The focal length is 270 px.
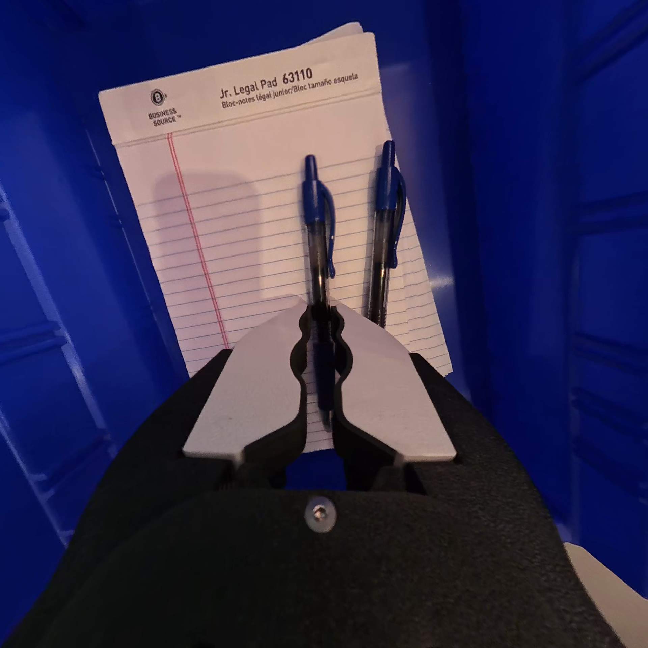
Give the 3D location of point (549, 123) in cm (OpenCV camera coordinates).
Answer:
(8.0, -7.1, 9.7)

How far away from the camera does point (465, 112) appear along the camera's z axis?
13.1 centimetres

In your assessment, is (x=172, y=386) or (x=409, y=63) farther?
(x=172, y=386)

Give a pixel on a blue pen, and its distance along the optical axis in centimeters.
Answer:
(317, 245), 13.2 centimeters

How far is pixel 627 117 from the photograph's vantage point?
3.00 inches

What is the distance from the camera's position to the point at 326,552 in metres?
0.045

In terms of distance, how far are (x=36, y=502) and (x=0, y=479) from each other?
1.4 centimetres

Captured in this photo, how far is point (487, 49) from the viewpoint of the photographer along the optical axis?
0.113m

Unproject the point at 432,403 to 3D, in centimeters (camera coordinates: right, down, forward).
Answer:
(3.1, 2.3, 7.7)

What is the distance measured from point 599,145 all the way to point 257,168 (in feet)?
0.421

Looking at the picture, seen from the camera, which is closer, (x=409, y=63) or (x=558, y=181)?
(x=558, y=181)

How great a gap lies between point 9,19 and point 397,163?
0.165m

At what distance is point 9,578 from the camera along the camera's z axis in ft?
0.260

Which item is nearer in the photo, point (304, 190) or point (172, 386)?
point (304, 190)

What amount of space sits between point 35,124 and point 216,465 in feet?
0.495

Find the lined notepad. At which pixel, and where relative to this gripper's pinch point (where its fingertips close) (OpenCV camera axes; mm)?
(245,217), offset (-38, -46, -8)

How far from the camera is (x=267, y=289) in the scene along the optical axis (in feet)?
0.477

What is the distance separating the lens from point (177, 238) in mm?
138

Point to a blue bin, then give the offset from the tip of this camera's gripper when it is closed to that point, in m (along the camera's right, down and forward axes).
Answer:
(525, 245), offset (0.088, -0.026, -0.027)

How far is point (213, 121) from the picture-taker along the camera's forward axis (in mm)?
127
